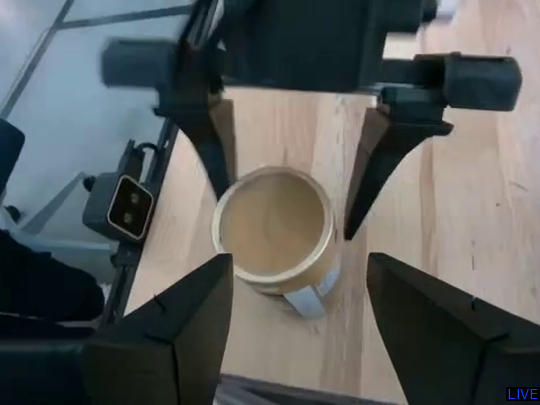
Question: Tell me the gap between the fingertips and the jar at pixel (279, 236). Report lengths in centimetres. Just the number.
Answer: 6.6

